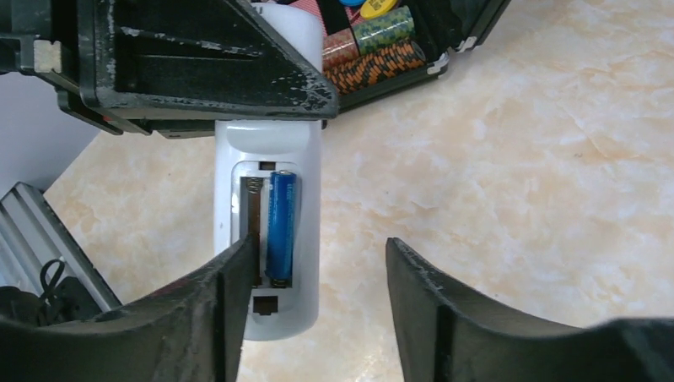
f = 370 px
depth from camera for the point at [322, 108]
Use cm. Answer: 14.2 cm
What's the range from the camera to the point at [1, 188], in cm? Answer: 53.3 cm
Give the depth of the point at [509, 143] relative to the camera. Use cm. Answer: 38.3 cm
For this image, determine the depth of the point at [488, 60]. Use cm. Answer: 42.2 cm
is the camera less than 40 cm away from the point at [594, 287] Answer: yep
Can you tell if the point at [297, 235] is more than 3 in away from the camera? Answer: yep
